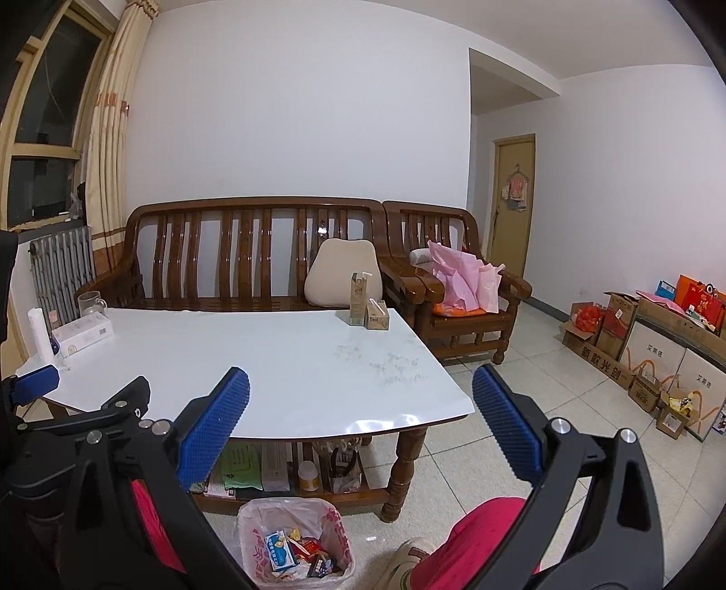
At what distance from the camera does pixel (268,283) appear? Its depth is about 156.8 centimeters.
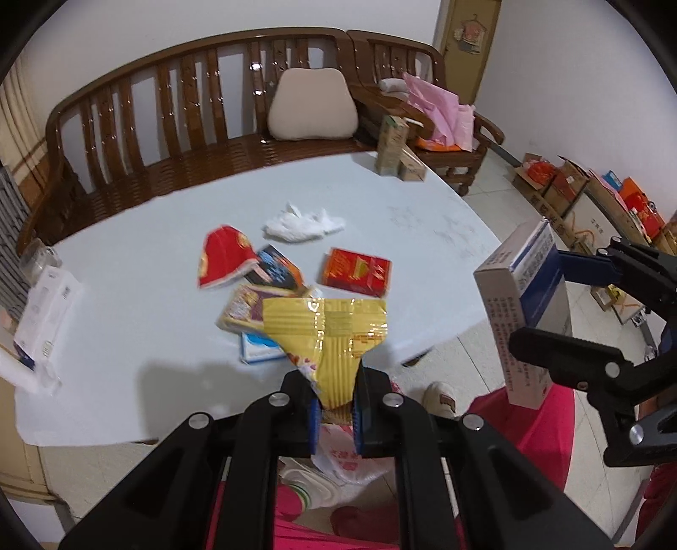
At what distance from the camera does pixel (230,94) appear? Its depth is about 98.5 centimeters.
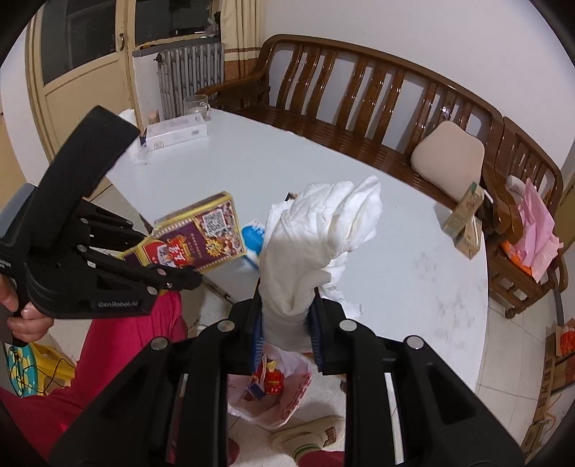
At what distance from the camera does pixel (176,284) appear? Its depth is about 14.9 centimeters.
